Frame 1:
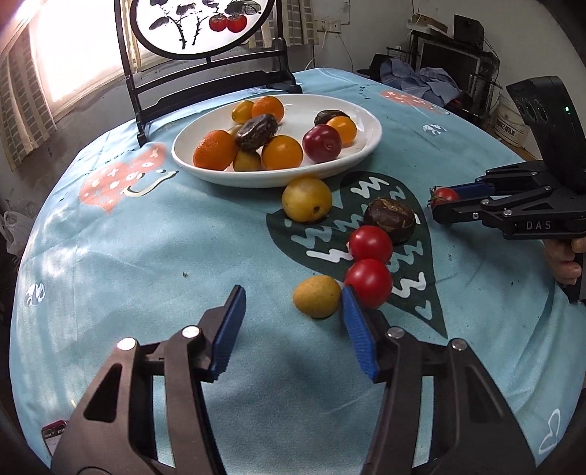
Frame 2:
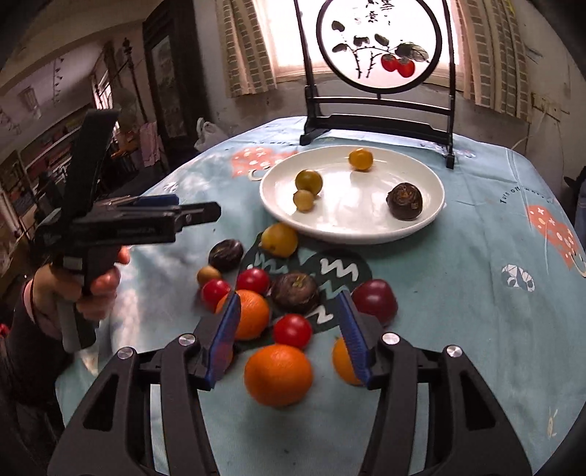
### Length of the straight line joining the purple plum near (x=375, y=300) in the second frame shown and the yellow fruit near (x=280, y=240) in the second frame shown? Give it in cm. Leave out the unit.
11.6

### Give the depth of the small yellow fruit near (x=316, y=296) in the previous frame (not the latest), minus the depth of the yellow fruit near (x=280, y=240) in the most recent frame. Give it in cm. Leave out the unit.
-11.7

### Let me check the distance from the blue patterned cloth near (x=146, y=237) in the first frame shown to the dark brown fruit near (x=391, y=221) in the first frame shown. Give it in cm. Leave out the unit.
20.4

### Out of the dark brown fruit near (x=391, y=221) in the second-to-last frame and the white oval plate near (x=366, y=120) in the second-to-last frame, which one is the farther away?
white oval plate

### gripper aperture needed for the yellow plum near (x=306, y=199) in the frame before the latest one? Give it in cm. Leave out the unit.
3.9

